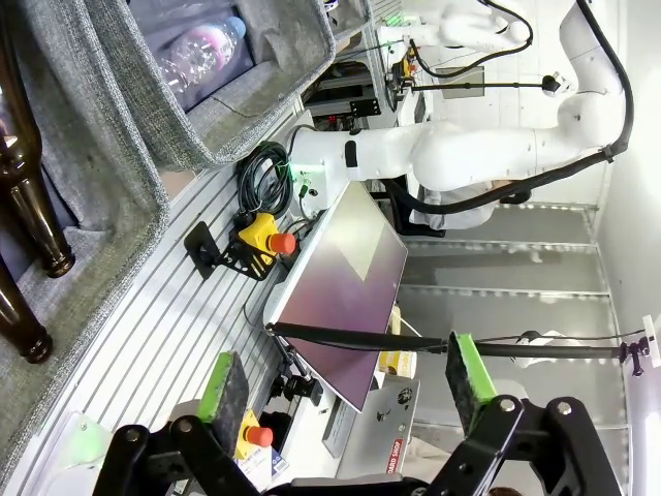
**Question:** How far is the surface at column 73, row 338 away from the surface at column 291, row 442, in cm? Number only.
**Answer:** 59.9

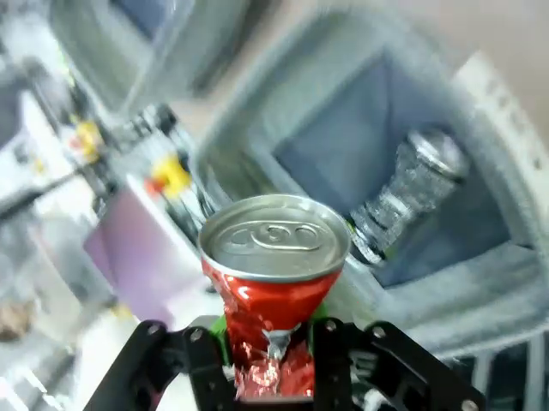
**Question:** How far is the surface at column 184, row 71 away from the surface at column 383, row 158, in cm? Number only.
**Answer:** 18.9

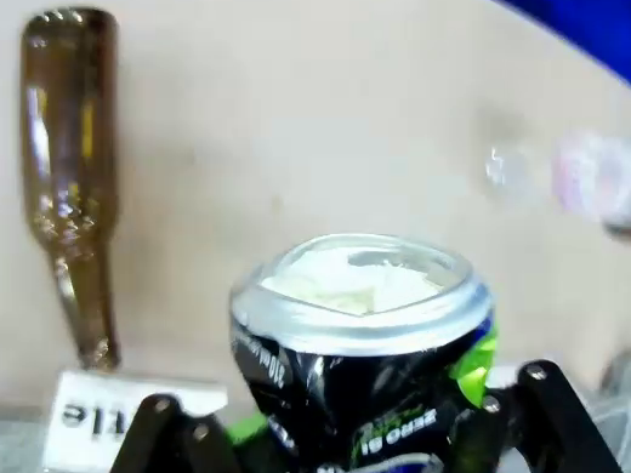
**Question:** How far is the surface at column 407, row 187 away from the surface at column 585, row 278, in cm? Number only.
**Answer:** 24.9

